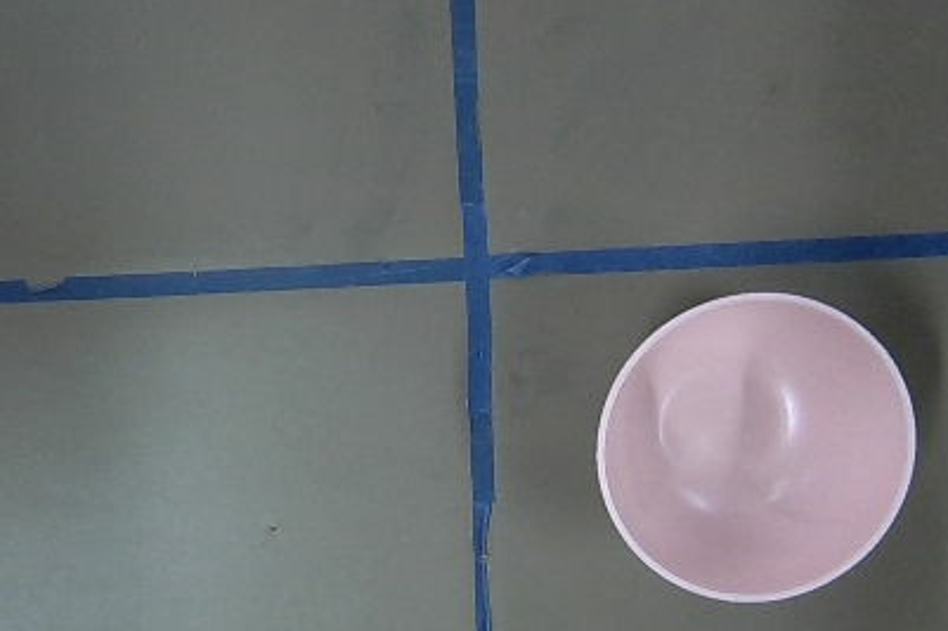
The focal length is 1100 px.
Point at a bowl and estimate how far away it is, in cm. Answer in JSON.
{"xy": [755, 450], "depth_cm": 46.1}
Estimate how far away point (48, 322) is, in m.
0.461
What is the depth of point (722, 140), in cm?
44.5
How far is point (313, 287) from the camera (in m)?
0.457
